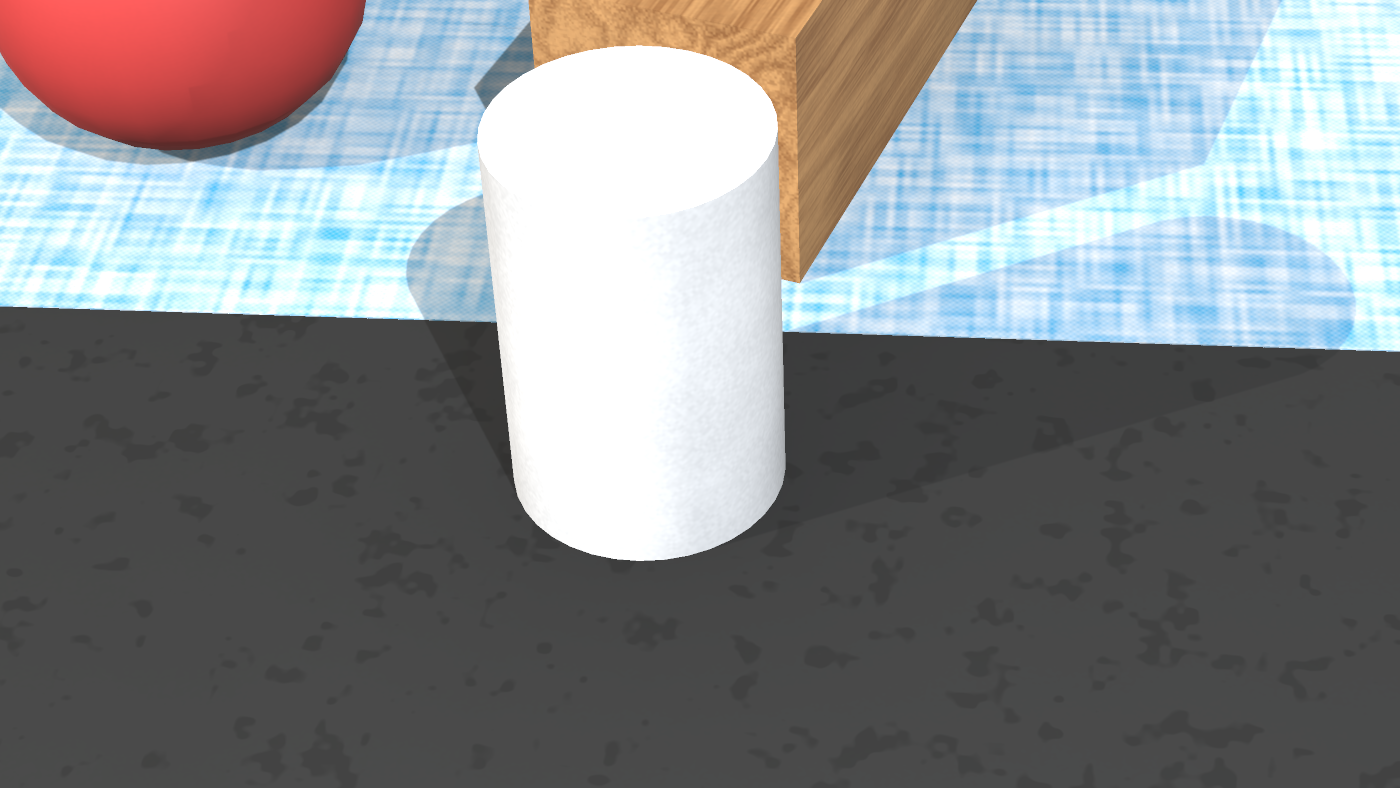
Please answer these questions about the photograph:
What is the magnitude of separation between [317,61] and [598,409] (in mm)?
105

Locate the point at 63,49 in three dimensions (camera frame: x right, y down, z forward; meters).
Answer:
(-0.097, -0.053, 0.419)

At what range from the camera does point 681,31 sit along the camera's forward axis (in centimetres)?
39.7

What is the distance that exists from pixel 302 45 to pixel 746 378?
0.356 feet

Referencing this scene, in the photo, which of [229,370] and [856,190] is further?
[856,190]

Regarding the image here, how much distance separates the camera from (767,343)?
14.27 inches

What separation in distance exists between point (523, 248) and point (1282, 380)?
120 mm

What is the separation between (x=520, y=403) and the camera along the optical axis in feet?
1.204

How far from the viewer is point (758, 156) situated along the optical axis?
345 mm

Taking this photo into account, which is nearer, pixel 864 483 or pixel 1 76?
pixel 864 483

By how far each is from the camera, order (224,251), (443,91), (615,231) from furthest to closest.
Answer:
1. (443,91)
2. (224,251)
3. (615,231)

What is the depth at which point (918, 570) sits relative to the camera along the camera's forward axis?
37.0cm

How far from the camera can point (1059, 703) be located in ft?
1.151

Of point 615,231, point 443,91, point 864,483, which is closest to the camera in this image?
point 615,231

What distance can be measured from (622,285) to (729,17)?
0.220 ft

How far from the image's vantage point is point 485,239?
16.92 inches

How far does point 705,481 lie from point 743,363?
18mm

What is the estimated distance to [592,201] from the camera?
1.112 ft

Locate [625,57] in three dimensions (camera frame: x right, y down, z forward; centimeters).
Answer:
(-1.0, -4.5, 36.3)

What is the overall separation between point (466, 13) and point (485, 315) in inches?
3.35

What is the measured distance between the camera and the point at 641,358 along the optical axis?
1.150 ft

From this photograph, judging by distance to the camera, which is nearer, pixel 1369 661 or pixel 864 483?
pixel 1369 661

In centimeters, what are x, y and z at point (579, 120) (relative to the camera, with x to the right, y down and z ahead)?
(-1.5, -3.5, 35.2)
